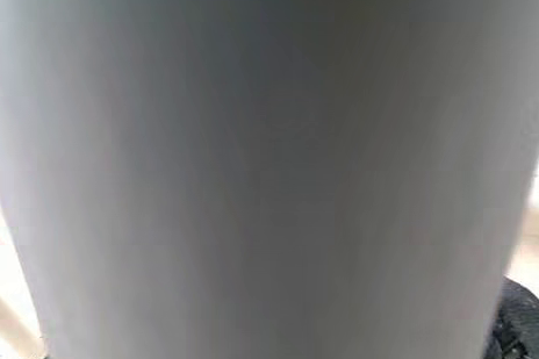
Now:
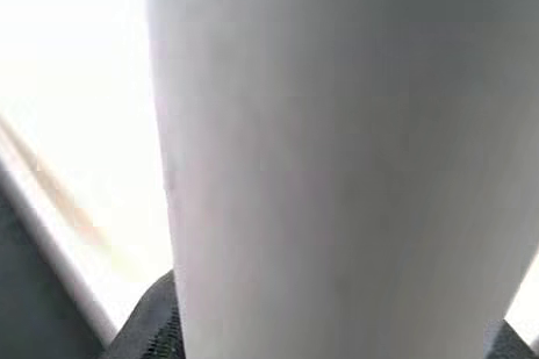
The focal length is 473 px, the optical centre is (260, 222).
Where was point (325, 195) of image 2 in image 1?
out of view
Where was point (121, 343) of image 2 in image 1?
on the gripper
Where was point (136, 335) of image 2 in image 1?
on the gripper
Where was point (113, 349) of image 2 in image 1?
on the gripper
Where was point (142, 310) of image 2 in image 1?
on the gripper
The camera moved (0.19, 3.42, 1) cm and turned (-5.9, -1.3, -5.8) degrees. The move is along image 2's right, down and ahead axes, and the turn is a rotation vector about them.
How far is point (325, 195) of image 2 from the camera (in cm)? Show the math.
In image 1: out of view, so can't triangulate
Depth: about 4.3 cm
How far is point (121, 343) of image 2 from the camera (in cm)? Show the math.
In image 1: it moves with the camera, so can't triangulate
Depth: about 6.7 cm
